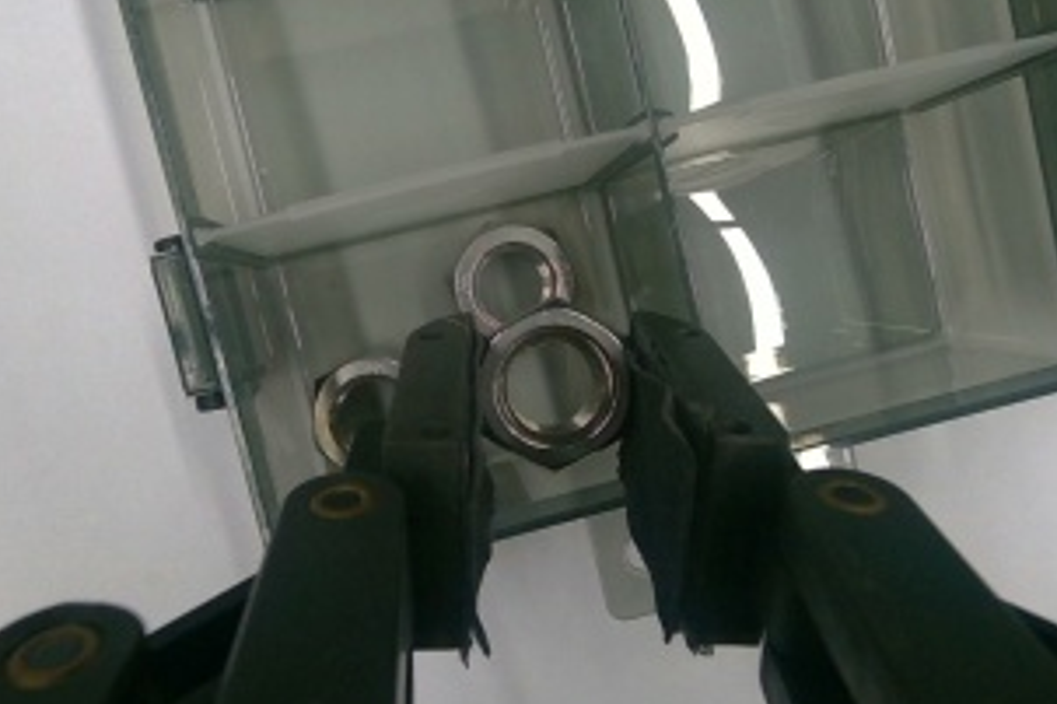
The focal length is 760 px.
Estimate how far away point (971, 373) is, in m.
0.146
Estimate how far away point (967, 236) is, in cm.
15.0
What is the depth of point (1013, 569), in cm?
15.6
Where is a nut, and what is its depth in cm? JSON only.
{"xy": [558, 443], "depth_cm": 8.8}
